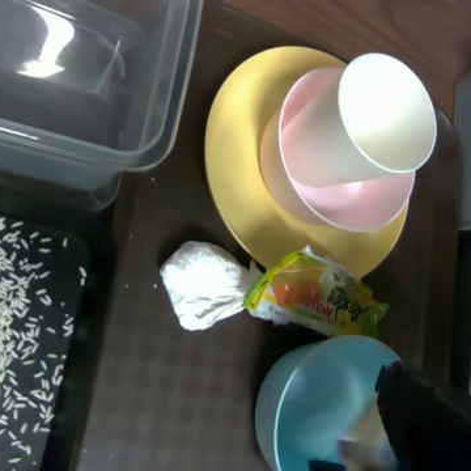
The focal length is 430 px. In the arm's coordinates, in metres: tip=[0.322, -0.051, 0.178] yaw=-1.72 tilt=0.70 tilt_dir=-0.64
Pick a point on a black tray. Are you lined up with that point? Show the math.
Black tray: pixel (66, 314)
Where the gripper would land, going straight down: (72, 330)
Gap right in the image ~ -0.005 m
Gap up in the image ~ 0.010 m
Image right, in the arm's axes = (cos(yaw), sin(yaw)) = (cos(-1.72), sin(-1.72)) = (-0.149, -0.989)
Image up, in the arm's axes = (-sin(yaw), cos(yaw)) = (0.989, -0.149)
Move = gap right * image right + gap up * image up = -0.005 * (-0.149, -0.989) + 0.010 * (0.989, -0.149) = (0.011, 0.003) m
Target = tip + move = (0.322, -0.051) + (0.011, 0.003) = (0.333, -0.048) m
Distance to move = sqrt(0.011**2 + 0.003**2) = 0.011 m
Lined up (within 0.02 m)? 0.011 < 0.02, so yes
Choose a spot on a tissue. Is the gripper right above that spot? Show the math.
Tissue: pixel (204, 284)
Where the gripper would land, going straight down: (72, 330)
Gap right in the image ~ 0.076 m
Gap up in the image ~ 0.030 m
Image right, in the arm's axes = (cos(yaw), sin(yaw)) = (cos(-1.72), sin(-1.72)) = (-0.149, -0.989)
Image up, in the arm's axes = (-sin(yaw), cos(yaw)) = (0.989, -0.149)
Move = gap right * image right + gap up * image up = 0.076 * (-0.149, -0.989) + 0.030 * (0.989, -0.149) = (0.018, -0.080) m
Target = tip + move = (0.322, -0.051) + (0.018, -0.080) = (0.340, -0.131) m
Distance to move = sqrt(0.018**2 + (-0.080)**2) = 0.082 m
Lined up (within 0.02 m)? 0.082 >= 0.02, so no
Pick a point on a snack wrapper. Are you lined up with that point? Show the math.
Snack wrapper: pixel (318, 295)
Where the gripper would land, going straight down: (72, 330)
Gap right in the image ~ 0.156 m
Gap up in the image ~ 0.023 m
Image right, in the arm's axes = (cos(yaw), sin(yaw)) = (cos(-1.72), sin(-1.72)) = (-0.149, -0.989)
Image up, in the arm's axes = (-sin(yaw), cos(yaw)) = (0.989, -0.149)
Move = gap right * image right + gap up * image up = 0.156 * (-0.149, -0.989) + 0.023 * (0.989, -0.149) = (0.000, -0.158) m
Target = tip + move = (0.322, -0.051) + (0.000, -0.158) = (0.322, -0.209) m
Distance to move = sqrt(0.000**2 + (-0.158)**2) = 0.158 m
Lined up (within 0.02 m)? 0.158 >= 0.02, so no
